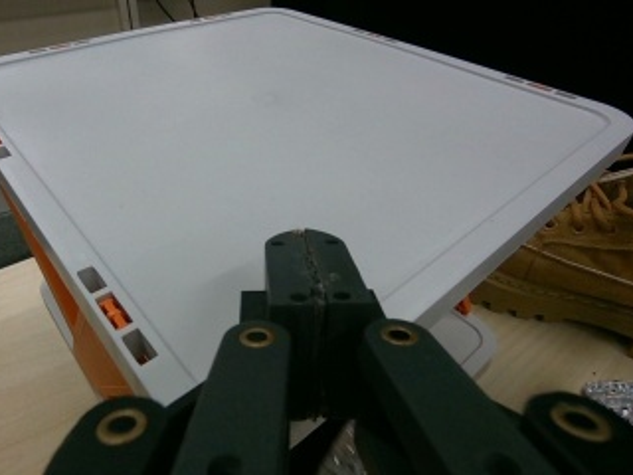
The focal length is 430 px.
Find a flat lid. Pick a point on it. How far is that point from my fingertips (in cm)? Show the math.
Where the fingertips would meet: pixel (303, 266), depth ≈ 11.4 cm
Flat lid: pixel (273, 127), depth ≈ 18.3 cm
Ahead = object depth - fingertip depth = 18.3 - 11.4 = 6.9 cm
Right of the fingertips ≈ -0.6 cm
Down from the fingertips ≈ -5.4 cm
Distance = √(ahead² + right² + down²) = √(6.9² + (-0.6)² + (-5.4)²) = 8.8 cm
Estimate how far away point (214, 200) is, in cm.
14.0
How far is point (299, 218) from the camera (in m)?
0.124
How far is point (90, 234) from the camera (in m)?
0.128
